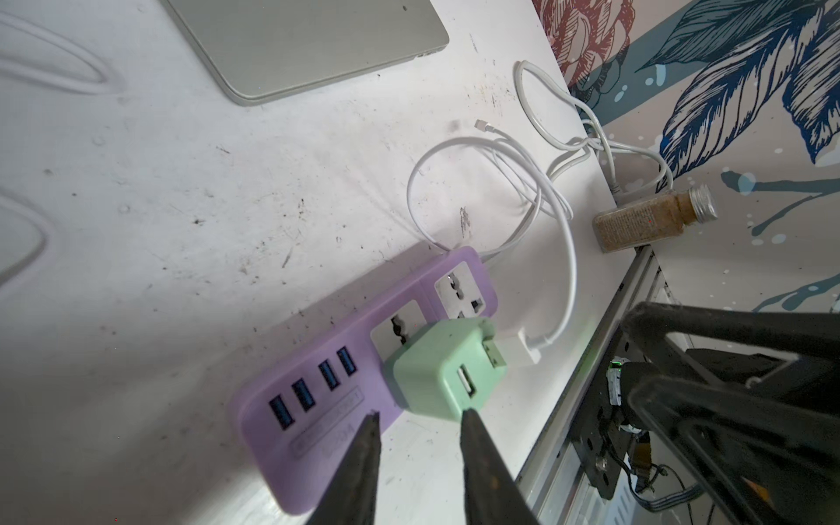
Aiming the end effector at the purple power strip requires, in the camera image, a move down.
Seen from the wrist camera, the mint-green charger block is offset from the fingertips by 10 mm right.
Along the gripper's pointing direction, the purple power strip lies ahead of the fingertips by 9 mm.
